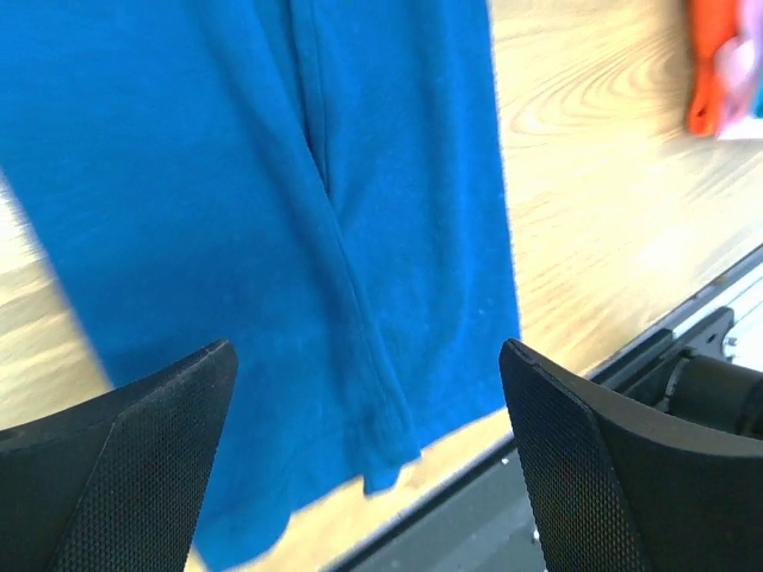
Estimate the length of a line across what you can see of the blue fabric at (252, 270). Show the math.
Physical span ≈ 21.0 cm
Edge pixels: (65, 289), (508, 245)
Apparent span = √((508 − 65)² + (289 − 245)²) = 445 px
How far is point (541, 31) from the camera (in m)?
0.251
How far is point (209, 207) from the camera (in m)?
0.178
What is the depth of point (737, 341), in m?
0.455
